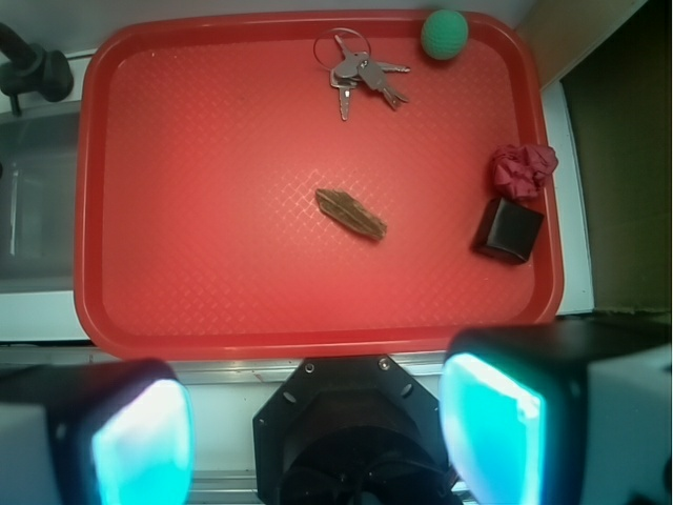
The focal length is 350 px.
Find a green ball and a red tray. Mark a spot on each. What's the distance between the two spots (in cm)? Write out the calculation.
Green ball: pixel (444, 35), depth ≈ 29.0 cm
Red tray: pixel (211, 210), depth ≈ 29.7 cm
Gap across the image ≈ 25.4 cm
Depth gap = 29.7 − 29.0 = 0.7 cm
Distance = √(gap across the image² + depth gap²) = √(25.4² + 0.7²) = 25.4 cm
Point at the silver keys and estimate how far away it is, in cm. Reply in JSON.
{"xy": [358, 74], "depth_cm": 30.3}
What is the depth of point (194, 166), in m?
0.300
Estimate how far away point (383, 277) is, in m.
0.296
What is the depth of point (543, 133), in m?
0.298
